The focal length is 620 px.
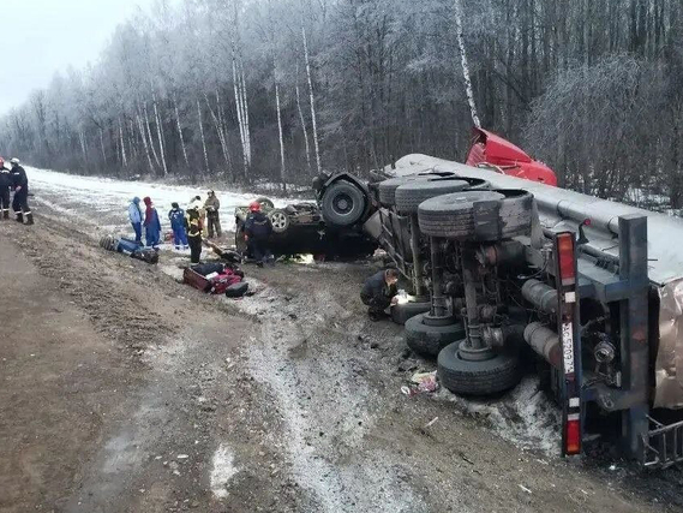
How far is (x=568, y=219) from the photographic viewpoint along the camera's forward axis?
5066 mm

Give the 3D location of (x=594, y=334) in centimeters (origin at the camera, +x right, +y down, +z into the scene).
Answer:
(168, 52, 412)

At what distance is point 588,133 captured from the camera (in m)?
13.4

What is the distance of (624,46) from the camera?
71.4ft

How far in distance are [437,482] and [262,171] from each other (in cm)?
2608

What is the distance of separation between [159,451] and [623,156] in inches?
432

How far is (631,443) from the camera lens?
4.07m

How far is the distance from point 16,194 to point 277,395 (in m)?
9.82

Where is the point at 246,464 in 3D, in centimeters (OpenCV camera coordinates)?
(-64, 139, 415)

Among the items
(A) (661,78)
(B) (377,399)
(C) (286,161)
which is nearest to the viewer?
(B) (377,399)

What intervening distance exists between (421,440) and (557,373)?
3.60 ft

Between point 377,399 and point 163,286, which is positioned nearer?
point 377,399

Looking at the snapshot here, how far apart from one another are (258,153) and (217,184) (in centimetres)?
321

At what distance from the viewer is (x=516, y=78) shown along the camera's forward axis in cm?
2085

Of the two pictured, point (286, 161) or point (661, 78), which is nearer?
point (661, 78)

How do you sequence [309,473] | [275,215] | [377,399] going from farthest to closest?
1. [275,215]
2. [377,399]
3. [309,473]

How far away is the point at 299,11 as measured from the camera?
2505 centimetres

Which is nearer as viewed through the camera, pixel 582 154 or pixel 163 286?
pixel 163 286

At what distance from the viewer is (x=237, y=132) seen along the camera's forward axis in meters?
39.0

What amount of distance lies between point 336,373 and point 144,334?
2.11 m

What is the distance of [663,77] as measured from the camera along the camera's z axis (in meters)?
14.9

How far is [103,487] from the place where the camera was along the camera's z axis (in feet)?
12.5

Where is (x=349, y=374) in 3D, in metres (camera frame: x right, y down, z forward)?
(0.08, 1.15, 6.03)
